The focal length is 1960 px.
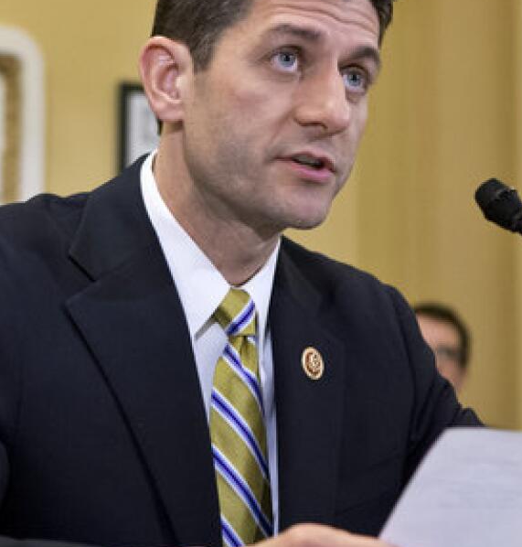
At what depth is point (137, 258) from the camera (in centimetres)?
208

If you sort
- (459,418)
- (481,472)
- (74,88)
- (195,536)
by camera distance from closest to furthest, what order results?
1. (481,472)
2. (195,536)
3. (459,418)
4. (74,88)

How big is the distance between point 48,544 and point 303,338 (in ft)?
2.02

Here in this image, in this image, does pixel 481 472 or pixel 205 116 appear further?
pixel 205 116

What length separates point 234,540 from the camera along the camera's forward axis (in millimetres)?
1971

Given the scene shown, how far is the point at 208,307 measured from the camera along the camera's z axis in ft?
6.91

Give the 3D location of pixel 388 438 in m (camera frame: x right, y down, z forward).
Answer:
(0.14, 0.19, 2.20)

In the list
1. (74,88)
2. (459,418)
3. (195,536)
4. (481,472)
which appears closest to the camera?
(481,472)

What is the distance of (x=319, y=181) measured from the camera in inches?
81.3

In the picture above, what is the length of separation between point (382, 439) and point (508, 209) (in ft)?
1.04

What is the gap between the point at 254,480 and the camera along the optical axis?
202cm

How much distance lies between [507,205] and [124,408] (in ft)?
1.49

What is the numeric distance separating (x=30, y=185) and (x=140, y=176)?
341 cm

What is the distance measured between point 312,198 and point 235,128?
0.11 meters

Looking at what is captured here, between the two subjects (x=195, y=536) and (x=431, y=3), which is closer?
(x=195, y=536)

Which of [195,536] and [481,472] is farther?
[195,536]

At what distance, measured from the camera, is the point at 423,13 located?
6.42m

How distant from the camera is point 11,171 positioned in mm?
5542

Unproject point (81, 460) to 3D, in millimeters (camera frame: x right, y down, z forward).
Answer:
(-177, 184, 1944)

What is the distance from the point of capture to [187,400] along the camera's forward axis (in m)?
1.99

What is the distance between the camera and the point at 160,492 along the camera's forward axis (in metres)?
1.94

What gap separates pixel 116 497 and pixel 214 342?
0.75 feet

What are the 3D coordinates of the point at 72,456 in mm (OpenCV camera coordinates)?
(-185, 180, 1941)
